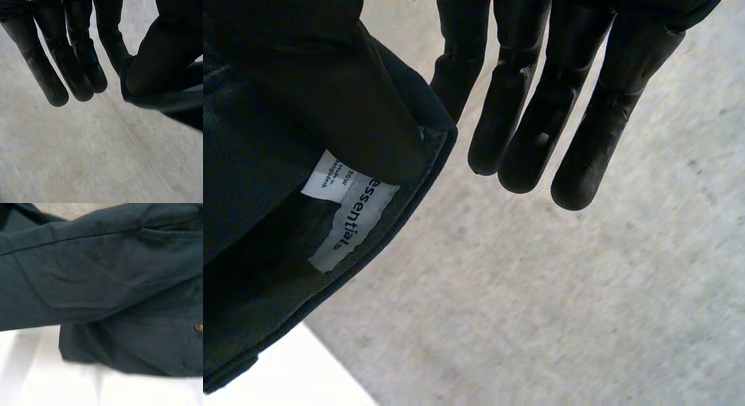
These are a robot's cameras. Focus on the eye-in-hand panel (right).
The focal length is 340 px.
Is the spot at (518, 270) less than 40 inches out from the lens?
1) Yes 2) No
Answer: 1
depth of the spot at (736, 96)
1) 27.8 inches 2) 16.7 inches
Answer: 1
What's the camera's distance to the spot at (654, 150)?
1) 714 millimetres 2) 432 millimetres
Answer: 1
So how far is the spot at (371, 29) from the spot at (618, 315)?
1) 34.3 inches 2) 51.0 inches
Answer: 1
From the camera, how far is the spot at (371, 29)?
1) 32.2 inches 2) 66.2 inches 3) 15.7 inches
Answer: 1
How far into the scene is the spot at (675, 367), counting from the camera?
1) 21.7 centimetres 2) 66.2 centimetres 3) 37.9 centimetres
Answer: 2
